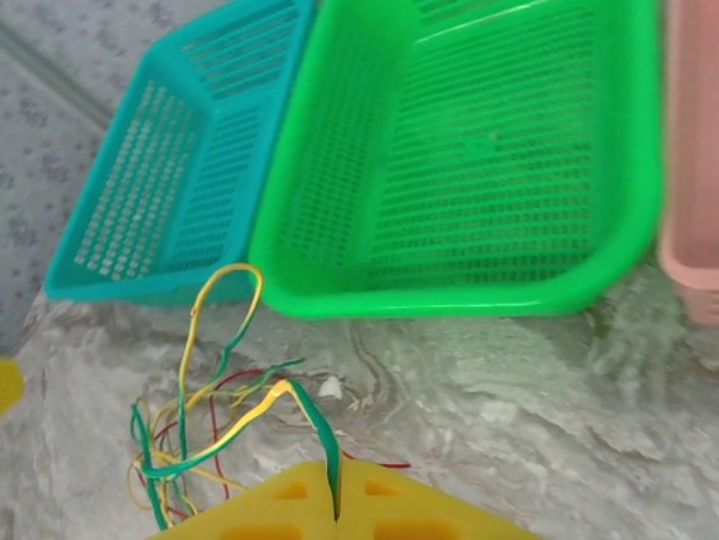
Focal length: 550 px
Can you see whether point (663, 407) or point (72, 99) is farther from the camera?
point (72, 99)
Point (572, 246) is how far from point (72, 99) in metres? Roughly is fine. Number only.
0.81
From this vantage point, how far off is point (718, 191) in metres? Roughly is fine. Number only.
0.35
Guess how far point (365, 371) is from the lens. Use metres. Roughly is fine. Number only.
0.42
